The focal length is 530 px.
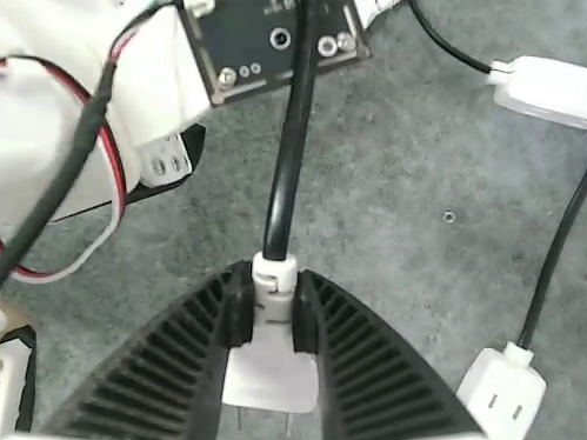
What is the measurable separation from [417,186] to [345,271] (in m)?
0.05

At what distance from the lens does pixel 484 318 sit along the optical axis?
0.26 meters

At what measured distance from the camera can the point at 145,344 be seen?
10.0 centimetres

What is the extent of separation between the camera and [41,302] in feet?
0.85

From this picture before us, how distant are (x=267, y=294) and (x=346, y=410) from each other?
0.143 feet

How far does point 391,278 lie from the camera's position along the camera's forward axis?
0.26 meters

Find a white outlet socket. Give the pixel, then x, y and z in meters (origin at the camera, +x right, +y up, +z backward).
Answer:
[502, 400], at (0.093, -0.080, -0.243)

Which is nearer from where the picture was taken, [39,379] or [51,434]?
[51,434]

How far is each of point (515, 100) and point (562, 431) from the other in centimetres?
16.1

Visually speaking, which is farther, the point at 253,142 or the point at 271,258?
the point at 253,142

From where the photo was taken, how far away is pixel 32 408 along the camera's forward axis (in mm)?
248

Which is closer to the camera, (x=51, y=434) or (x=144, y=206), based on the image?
(x=51, y=434)

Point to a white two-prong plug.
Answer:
(271, 378)

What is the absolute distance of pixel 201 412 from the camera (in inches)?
3.55

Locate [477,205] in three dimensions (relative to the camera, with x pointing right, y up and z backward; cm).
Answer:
(8.9, 0.7, -25.8)

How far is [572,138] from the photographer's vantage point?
0.837 ft

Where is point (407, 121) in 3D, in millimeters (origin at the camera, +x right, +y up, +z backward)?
(55, 48, -256)

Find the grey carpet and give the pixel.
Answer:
(429,221)

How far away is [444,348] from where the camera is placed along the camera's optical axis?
0.864 ft

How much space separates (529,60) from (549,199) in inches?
2.73
